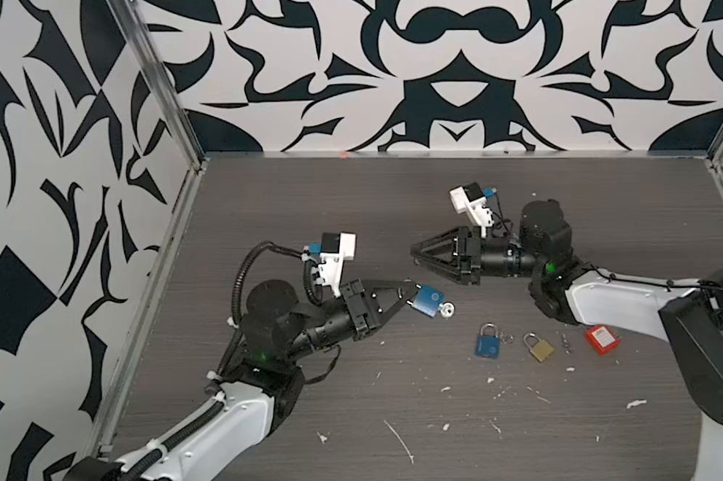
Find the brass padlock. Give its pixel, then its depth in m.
(542, 349), 0.947 m
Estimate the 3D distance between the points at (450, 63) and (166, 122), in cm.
61.1
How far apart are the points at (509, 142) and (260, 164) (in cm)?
57.3
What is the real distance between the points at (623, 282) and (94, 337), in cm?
84.6
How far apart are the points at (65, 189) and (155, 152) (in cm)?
28.6
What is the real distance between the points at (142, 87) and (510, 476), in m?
0.973
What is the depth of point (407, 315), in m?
0.753
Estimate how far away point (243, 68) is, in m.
1.106
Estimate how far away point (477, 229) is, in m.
0.778
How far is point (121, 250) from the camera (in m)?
1.010
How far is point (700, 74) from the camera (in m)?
1.133
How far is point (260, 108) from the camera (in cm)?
118.8
